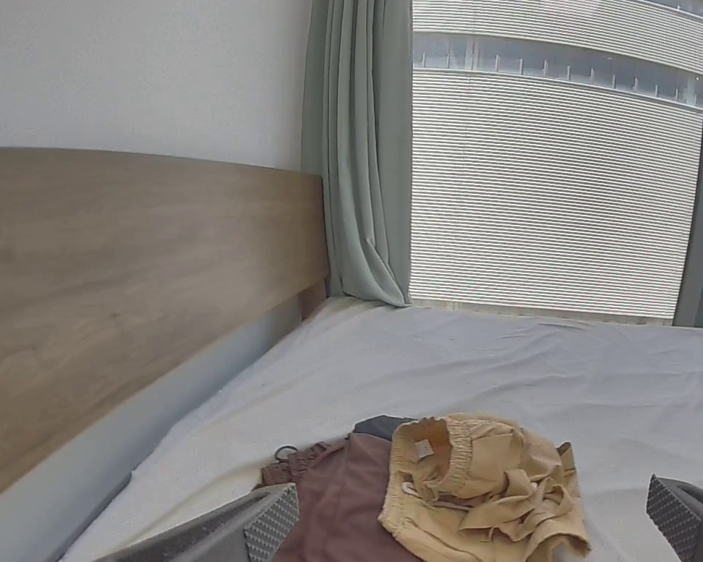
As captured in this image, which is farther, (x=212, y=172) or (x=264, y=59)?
(x=264, y=59)

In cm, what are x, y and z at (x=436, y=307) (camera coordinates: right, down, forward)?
(34.7, 10.7, 152.4)

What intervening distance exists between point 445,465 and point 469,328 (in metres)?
0.78

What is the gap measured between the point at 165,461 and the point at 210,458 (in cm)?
7.5

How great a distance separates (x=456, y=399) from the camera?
29.79 inches

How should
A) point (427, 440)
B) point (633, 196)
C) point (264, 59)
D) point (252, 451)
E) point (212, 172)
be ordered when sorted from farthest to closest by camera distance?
point (633, 196) > point (264, 59) > point (212, 172) > point (252, 451) > point (427, 440)

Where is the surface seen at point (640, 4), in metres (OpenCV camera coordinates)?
(1.137, -1.251, 1.076)

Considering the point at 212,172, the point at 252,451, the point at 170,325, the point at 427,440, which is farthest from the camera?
the point at 212,172

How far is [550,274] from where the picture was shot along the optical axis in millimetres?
1393

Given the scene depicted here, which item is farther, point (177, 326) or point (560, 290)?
point (560, 290)

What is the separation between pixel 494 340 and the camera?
1100mm

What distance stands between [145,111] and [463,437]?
778 mm

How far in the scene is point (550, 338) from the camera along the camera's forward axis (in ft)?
3.57

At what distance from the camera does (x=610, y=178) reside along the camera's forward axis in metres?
1.26

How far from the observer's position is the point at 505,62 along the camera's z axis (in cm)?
128.1

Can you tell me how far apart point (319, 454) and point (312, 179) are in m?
1.06

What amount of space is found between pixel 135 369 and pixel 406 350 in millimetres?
659

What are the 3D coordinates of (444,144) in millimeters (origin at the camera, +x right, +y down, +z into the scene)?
(342, -541, 1396)

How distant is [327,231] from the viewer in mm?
1466

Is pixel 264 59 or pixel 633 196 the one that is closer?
pixel 264 59

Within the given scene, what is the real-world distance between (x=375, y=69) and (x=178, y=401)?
1204mm

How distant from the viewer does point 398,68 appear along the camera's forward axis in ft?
4.11

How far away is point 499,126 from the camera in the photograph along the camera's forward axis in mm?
1333
